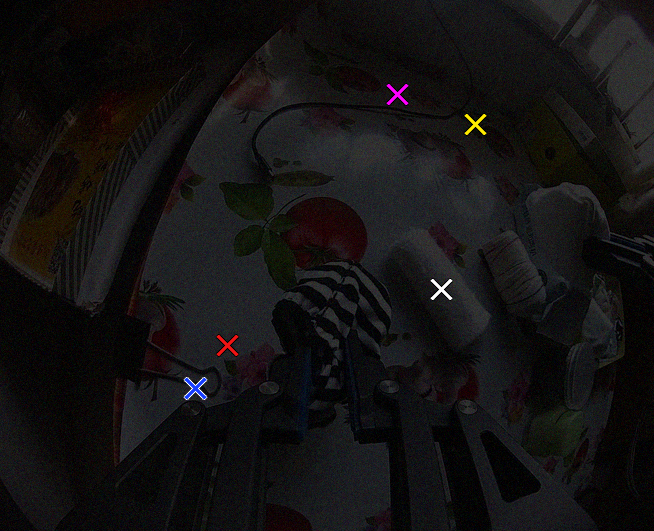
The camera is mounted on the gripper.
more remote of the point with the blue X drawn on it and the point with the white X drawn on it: The point with the white X drawn on it.
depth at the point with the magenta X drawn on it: 28.7 cm.
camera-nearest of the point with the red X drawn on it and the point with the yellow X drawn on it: The point with the red X drawn on it.
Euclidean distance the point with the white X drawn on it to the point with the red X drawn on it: 15.9 cm.
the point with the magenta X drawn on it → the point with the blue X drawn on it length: 40.0 cm.
